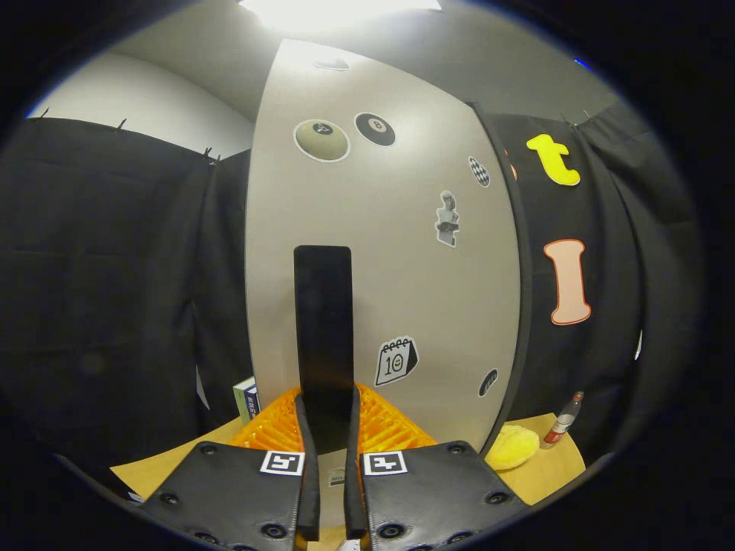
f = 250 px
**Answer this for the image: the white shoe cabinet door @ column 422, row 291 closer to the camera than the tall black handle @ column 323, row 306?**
no

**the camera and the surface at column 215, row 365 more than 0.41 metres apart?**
yes

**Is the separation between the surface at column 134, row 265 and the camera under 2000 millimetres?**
yes

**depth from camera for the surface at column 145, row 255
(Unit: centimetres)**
Maybe 65.7 centimetres.

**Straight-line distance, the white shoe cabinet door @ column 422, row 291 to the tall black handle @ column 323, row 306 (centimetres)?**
It comes to 9.7 centimetres.

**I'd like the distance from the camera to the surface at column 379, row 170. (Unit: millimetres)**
About 183 millimetres from the camera.

